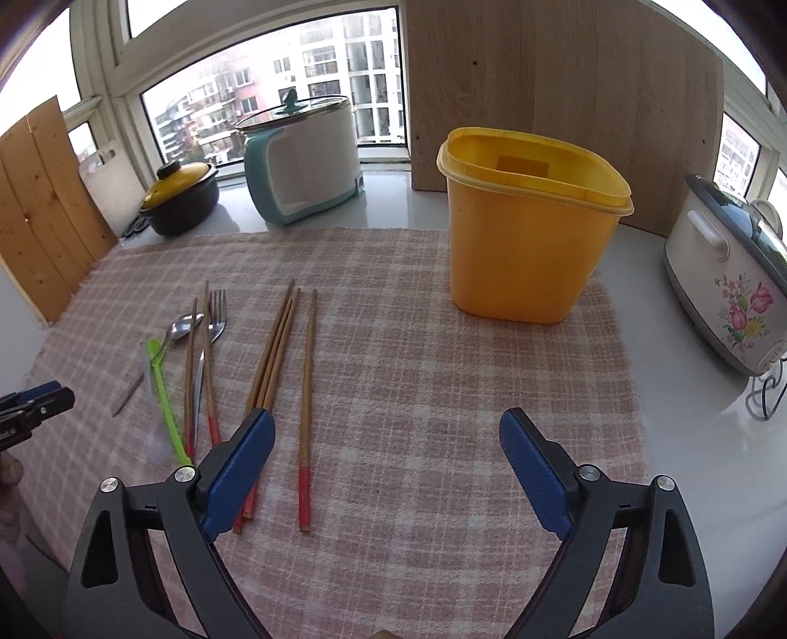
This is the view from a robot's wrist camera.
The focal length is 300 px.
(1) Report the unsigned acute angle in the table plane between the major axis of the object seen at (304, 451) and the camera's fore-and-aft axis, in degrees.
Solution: around 1°
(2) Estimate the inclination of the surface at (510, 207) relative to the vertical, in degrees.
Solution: around 7°
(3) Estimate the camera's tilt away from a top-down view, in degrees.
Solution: around 40°
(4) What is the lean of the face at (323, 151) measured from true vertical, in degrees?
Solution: around 0°
